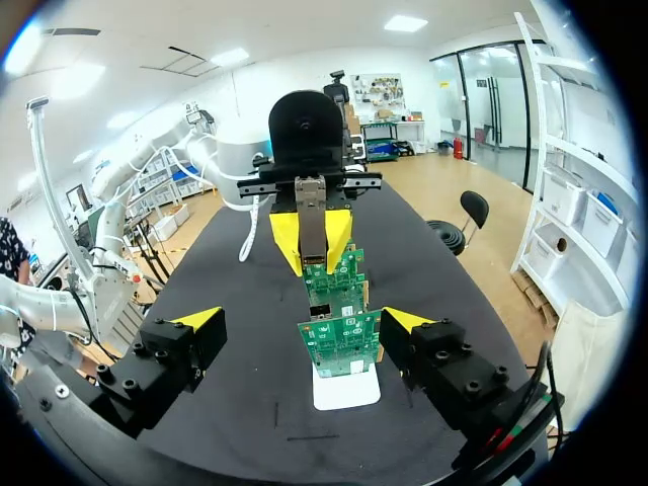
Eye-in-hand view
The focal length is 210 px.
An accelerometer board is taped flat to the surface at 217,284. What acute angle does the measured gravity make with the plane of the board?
90°
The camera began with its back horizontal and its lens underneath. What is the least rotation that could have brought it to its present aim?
56°
